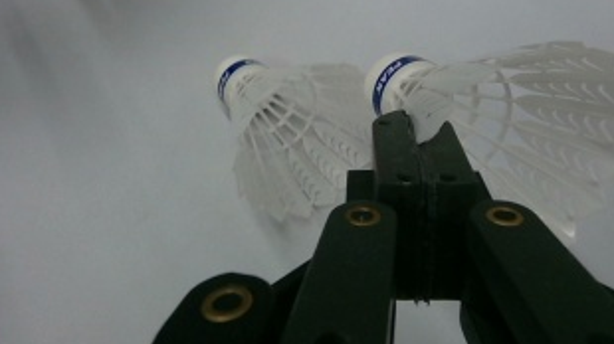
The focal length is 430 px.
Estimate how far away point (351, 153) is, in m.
0.180
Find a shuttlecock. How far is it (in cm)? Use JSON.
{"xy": [294, 107], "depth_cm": 18.3}
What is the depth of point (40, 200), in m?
0.204
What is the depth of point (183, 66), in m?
0.231
